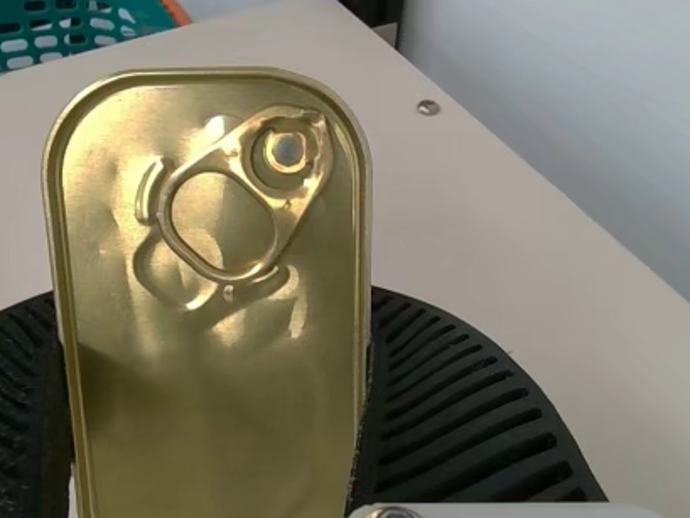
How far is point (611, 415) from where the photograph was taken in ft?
0.913

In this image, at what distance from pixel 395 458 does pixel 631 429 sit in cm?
22.5

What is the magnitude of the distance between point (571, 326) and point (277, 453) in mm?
232

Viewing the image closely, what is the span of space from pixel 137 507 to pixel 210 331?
0.108ft

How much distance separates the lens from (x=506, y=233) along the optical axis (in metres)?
0.350

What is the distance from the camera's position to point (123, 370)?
0.102m

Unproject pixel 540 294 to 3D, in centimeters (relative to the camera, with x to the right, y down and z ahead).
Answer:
(9.1, 1.7, 32.2)

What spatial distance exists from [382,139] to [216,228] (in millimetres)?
310

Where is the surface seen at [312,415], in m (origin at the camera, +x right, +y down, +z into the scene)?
(-0.005, 0.025, 0.106)

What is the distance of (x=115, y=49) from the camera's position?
458mm

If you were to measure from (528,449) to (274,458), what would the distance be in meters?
0.042

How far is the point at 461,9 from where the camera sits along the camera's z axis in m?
0.469

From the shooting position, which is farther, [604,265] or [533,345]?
[604,265]

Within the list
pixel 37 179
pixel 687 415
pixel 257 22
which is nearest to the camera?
pixel 687 415

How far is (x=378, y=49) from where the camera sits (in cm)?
46.6

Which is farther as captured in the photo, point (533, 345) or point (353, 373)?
point (533, 345)

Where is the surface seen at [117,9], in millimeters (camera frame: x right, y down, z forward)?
(-234, -256, 669)

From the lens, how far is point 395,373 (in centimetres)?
9.7

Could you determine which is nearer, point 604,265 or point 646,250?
point 604,265

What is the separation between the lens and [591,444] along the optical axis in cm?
26.9

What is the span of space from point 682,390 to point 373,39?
30.4 cm

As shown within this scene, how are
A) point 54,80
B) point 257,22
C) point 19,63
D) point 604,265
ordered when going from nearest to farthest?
1. point 604,265
2. point 54,80
3. point 257,22
4. point 19,63

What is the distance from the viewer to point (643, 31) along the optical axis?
35.5 centimetres
